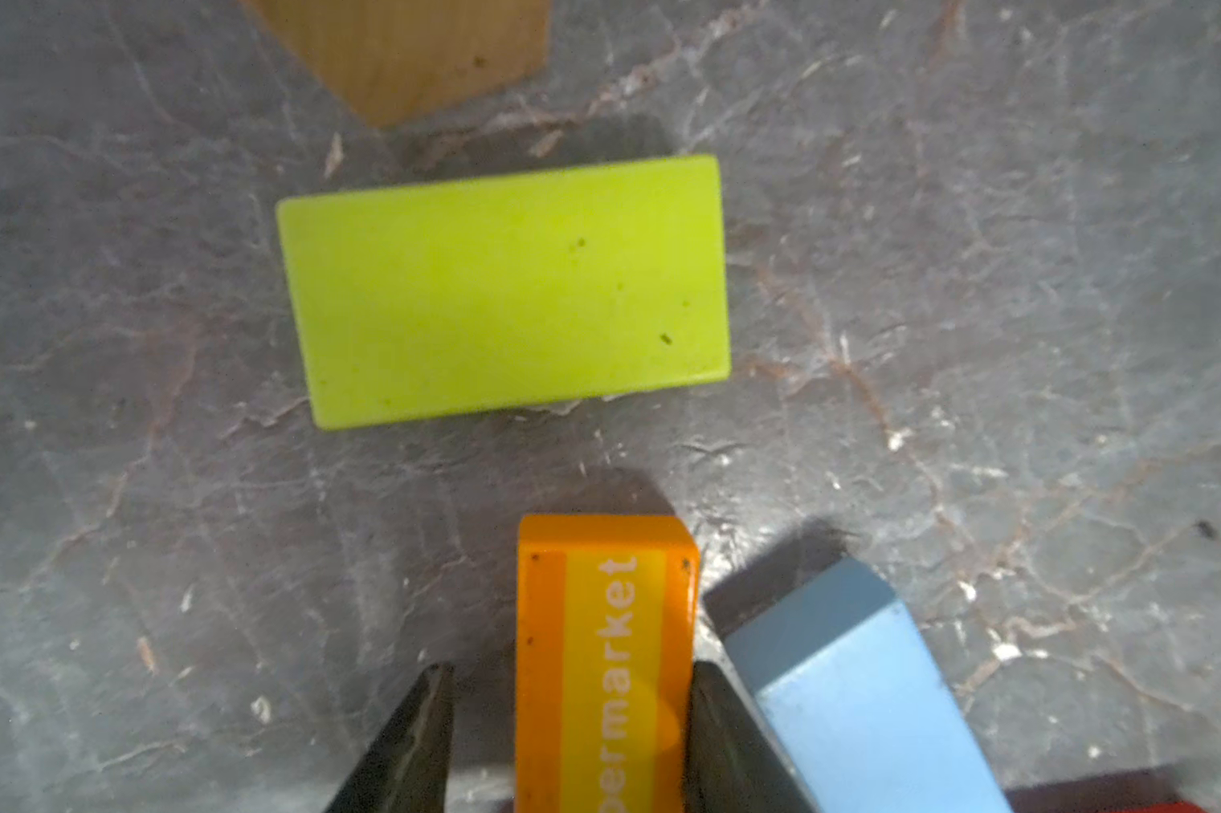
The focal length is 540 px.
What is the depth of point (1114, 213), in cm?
9.4
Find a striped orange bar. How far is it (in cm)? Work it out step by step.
Position in the image: (609, 569)
Edges: (515, 701), (686, 705)
Size in the image = √((686 − 515)² + (705 − 701)²) = 171 px
True size ≈ 2.7 cm
Depth = focal length × true size / size in the image = 540 × 2.7 / 171 = 8.5 cm
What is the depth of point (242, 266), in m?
0.086
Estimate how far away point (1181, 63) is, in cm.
9.1
